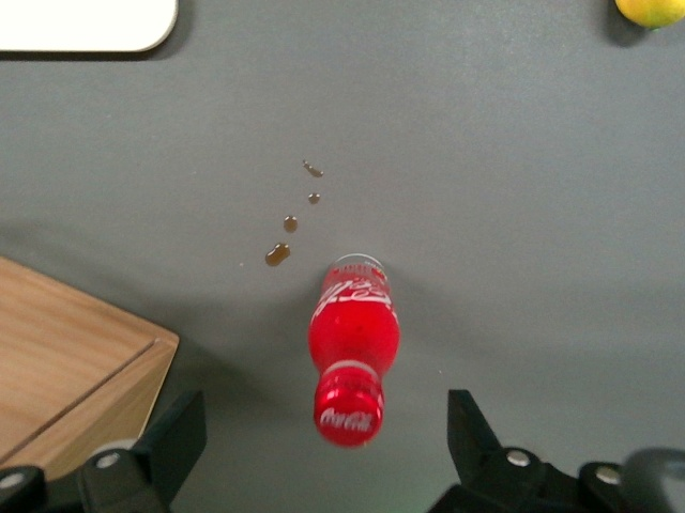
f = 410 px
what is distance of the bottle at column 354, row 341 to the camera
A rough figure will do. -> Around 196 millimeters.
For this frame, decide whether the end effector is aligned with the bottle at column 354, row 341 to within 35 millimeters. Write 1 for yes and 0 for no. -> 1
